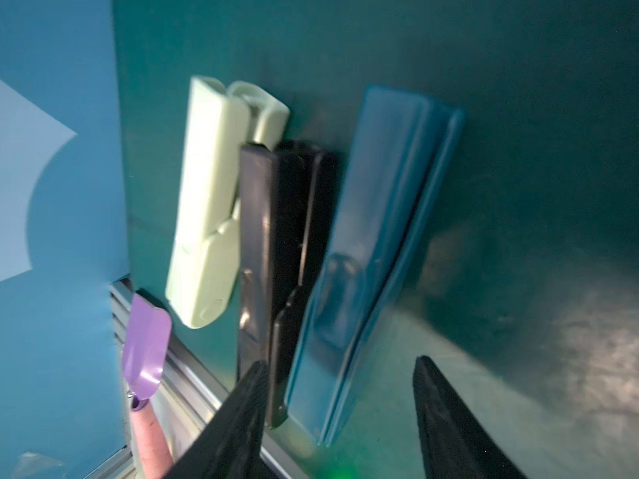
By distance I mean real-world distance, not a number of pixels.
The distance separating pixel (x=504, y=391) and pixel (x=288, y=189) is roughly eleven centimetres.
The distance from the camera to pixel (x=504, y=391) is ten centimetres.
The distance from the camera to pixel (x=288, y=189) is ten centimetres.
